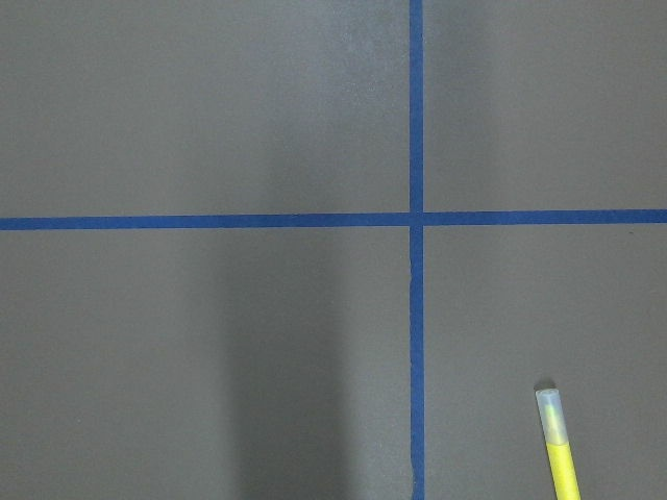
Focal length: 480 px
Looking at this photo, what's the depth of pixel [134, 452]? Round it. 15 inches
Work out how far pixel [134, 452] is from pixel [600, 432]. Round it. 14 inches
Please determine how far apart pixel [661, 243] and pixel [364, 223] are. Round it. 8 inches
Depth estimate for pixel [661, 243], please. Round it. 14 inches
Camera distance of pixel [364, 223]? Round it. 14 inches
distance camera pixel [180, 182]
Round it. 15 inches
Between pixel [180, 182] and pixel [396, 140], how far is it? Round it. 7 inches
Is pixel [396, 140] less than 6 inches away from where the picture was taken? no
